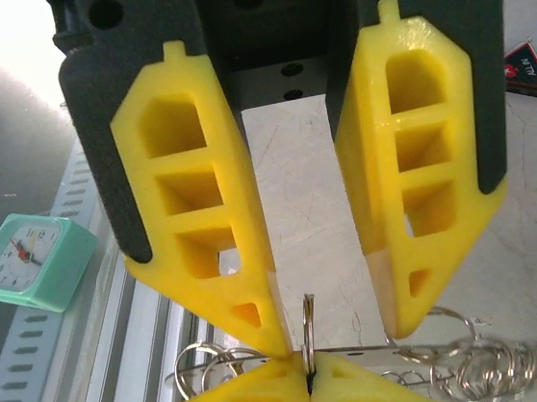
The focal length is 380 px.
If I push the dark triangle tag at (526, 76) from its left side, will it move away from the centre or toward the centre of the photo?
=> away from the centre
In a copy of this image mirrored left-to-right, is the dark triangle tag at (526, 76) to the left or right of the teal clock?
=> left
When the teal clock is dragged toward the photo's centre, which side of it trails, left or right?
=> left
